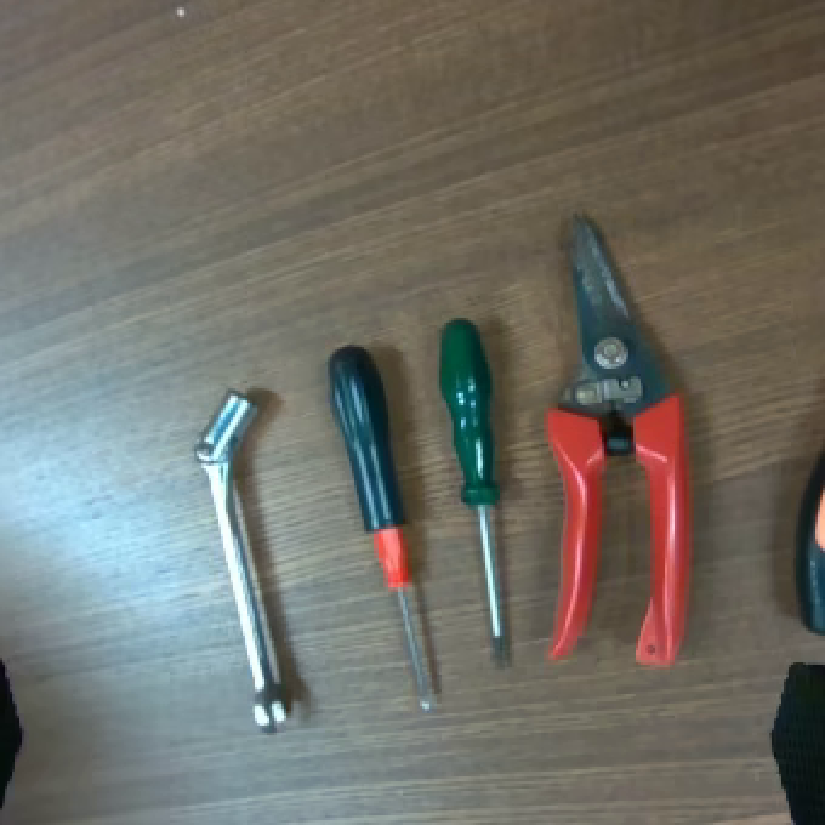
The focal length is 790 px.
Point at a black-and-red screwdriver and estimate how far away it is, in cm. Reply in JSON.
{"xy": [350, 367], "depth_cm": 32.1}
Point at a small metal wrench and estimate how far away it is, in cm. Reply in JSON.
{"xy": [239, 411], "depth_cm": 33.9}
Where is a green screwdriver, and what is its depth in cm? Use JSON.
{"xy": [464, 365], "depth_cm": 31.0}
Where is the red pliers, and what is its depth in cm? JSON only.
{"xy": [615, 416], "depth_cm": 30.0}
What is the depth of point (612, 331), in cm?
30.4
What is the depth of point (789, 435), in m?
0.292
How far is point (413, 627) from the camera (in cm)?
32.4
